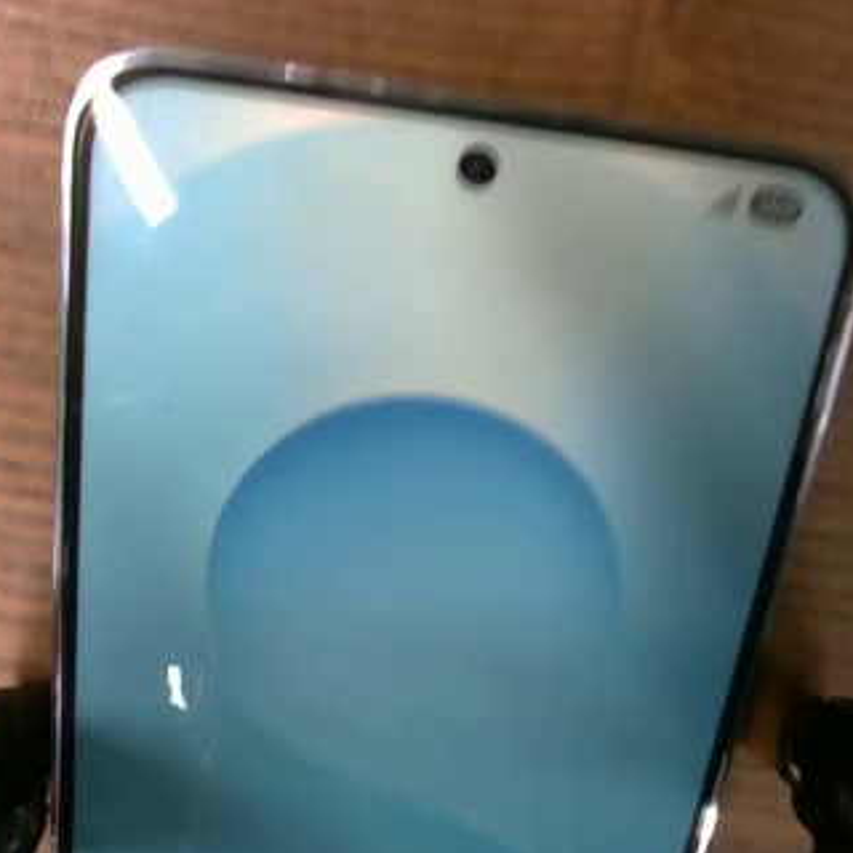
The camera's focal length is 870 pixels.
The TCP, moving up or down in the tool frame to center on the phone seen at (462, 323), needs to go 1.8 inches up.
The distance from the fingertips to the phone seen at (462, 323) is 1.8 inches.
